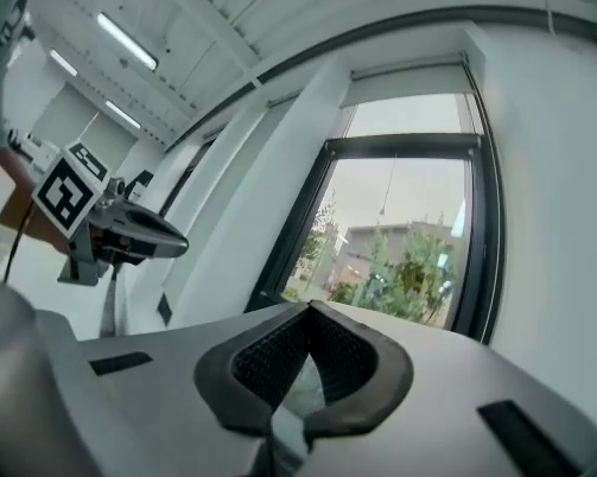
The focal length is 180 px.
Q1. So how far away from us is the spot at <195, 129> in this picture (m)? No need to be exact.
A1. 2.81m from the camera.

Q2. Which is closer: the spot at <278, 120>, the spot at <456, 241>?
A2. The spot at <456, 241> is nearer.

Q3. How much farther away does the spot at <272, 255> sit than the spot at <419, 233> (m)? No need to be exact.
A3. The spot at <272, 255> is farther by 0.21m.

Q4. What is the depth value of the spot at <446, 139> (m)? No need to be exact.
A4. 0.51m, roughly.

